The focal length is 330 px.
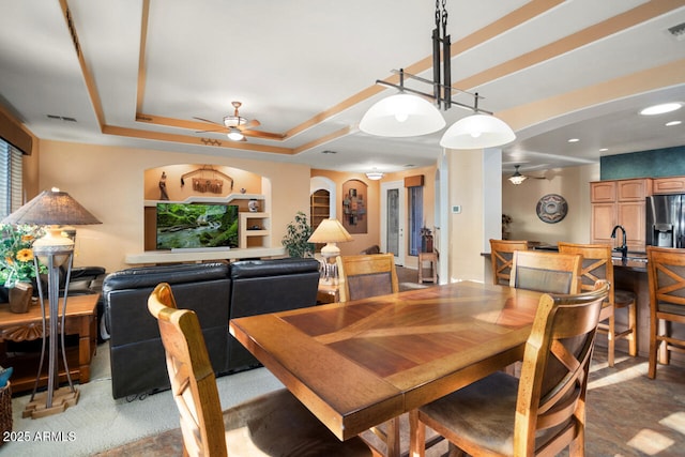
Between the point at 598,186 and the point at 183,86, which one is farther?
the point at 598,186

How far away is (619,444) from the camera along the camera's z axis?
67.6 inches

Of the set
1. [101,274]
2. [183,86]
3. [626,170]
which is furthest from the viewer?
[626,170]

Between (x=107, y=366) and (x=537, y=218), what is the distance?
8348 mm

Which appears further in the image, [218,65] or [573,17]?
[218,65]

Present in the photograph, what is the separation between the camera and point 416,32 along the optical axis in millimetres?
2422

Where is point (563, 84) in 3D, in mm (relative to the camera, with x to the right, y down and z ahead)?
(1956, -1279, 2951)

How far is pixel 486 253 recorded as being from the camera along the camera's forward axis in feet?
13.0

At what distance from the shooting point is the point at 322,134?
16.0 ft

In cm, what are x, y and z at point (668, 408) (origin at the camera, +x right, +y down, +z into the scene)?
(199, 110, 204)

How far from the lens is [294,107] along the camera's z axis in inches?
158

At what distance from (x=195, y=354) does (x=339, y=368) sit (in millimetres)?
399

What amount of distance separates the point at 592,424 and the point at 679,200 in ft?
17.2

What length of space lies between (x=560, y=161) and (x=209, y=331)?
7.02 m

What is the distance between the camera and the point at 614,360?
2.76 metres

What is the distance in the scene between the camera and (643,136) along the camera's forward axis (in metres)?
4.85

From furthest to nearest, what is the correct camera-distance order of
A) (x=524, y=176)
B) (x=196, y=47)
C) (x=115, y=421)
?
(x=524, y=176), (x=196, y=47), (x=115, y=421)

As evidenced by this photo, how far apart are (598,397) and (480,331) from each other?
1.61 metres

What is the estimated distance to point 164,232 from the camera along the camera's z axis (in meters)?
5.73

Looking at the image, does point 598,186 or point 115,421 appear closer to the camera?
point 115,421

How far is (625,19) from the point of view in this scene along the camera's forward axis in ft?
6.78

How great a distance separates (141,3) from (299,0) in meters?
0.90

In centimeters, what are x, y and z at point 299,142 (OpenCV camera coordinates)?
(-71, -139, 543)
